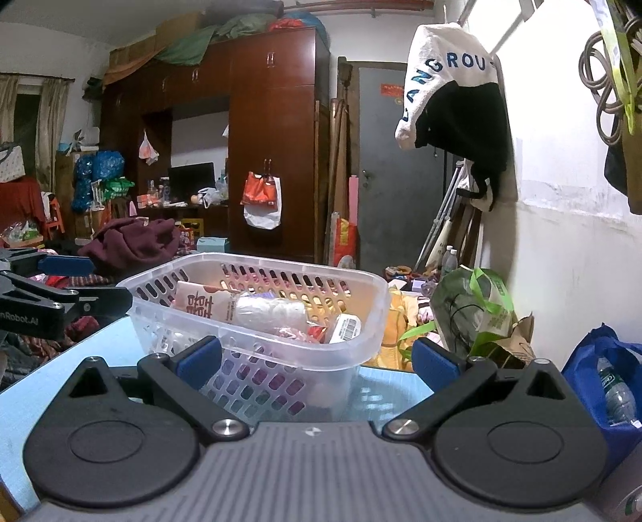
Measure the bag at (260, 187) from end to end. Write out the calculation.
Physical size ≈ 25.1 cm
Endpoints: (259, 205), (262, 175)
Size in the image = √((262 − 259)² + (205 − 175)²) = 30 px
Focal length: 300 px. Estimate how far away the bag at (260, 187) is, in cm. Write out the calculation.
Depth = focal length × physical size / size in the image = 300 × 25.1 / 30 = 251.0 cm
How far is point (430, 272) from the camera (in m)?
1.673
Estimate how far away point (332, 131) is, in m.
2.529
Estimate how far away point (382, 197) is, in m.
2.578
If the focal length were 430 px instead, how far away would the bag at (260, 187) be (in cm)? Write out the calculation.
Depth = focal length × physical size / size in the image = 430 × 25.1 / 30 = 359.8 cm
